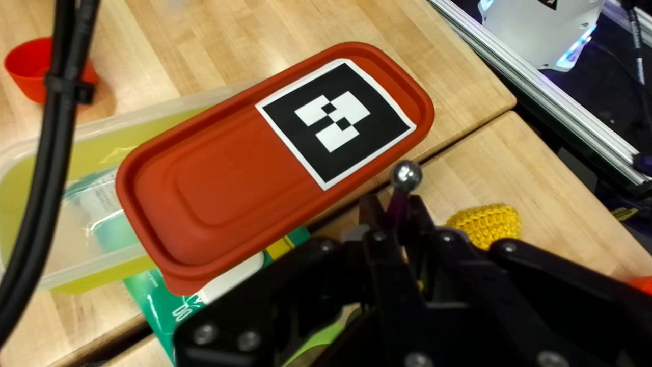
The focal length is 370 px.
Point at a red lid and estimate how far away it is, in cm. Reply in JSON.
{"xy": [232, 179], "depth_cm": 26.7}
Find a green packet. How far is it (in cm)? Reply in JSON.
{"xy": [166, 307], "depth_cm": 30.3}
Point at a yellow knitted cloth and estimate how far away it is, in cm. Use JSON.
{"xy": [490, 223], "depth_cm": 33.1}
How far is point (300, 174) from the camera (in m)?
0.270
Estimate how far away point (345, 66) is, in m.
0.321
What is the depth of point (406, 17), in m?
0.507
